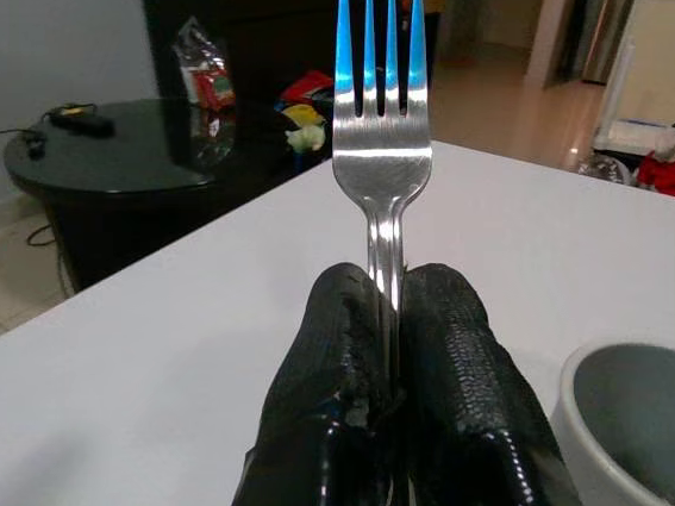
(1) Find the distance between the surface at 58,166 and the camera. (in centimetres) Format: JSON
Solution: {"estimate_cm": 113.3}
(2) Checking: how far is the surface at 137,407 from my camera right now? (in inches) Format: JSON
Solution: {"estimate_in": 10.0}
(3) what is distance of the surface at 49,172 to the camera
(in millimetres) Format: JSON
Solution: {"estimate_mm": 1103}
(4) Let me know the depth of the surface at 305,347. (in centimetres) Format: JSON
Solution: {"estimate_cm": 6.9}
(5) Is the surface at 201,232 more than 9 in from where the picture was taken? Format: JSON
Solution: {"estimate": true}
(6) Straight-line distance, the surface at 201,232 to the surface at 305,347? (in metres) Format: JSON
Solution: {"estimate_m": 0.349}
